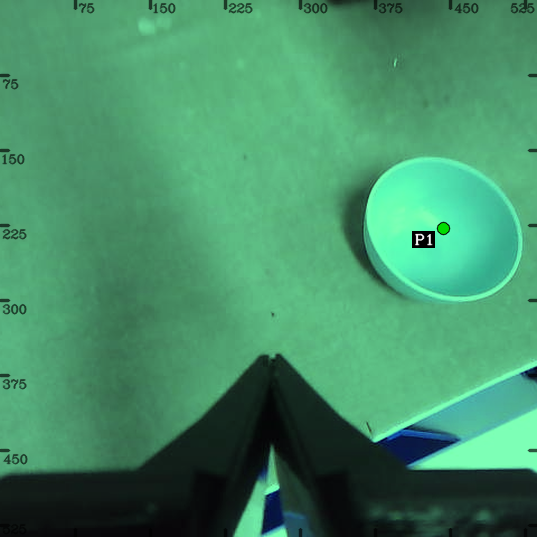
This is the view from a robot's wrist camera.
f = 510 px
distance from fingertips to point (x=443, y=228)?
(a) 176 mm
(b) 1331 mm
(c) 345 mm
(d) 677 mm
c
